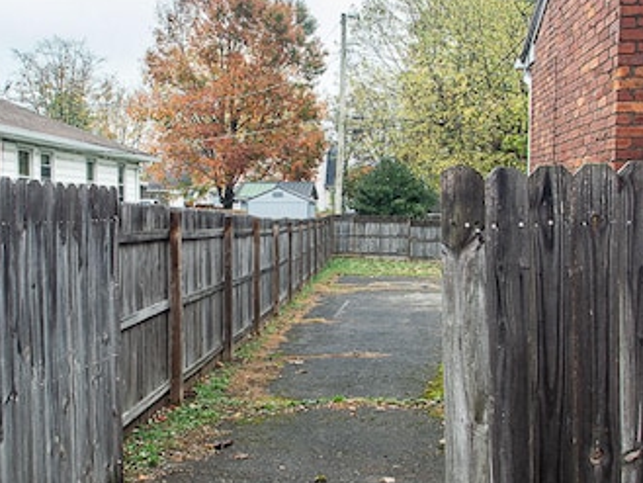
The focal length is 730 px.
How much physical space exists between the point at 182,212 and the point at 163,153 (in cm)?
3303

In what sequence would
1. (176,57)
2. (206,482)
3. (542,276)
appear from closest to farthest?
(542,276), (206,482), (176,57)

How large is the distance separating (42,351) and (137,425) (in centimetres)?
252

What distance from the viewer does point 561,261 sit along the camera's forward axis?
2.35m

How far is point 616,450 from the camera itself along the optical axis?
237cm

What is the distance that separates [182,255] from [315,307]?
7.71 m

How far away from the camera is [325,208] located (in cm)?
5635

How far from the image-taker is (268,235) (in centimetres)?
1217

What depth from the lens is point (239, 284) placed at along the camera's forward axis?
10117 mm

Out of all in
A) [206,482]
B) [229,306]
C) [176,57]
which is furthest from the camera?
[176,57]

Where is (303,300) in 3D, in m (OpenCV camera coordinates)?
(-0.39, 1.27, 15.85)

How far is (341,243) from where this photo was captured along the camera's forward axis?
1214 inches

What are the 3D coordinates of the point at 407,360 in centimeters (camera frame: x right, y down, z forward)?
(109, 152, 939)

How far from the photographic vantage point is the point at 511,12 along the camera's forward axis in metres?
26.5

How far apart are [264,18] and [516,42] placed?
18613 mm

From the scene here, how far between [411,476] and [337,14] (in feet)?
90.2

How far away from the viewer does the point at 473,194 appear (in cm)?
230

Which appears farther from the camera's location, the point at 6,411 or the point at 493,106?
the point at 493,106

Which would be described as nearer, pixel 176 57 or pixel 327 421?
pixel 327 421

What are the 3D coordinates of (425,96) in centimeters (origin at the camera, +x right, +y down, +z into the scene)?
(388, -546, 2793)

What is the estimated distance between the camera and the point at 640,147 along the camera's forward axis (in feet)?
17.0

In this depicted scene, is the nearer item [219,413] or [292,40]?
[219,413]

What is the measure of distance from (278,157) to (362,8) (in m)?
10.2
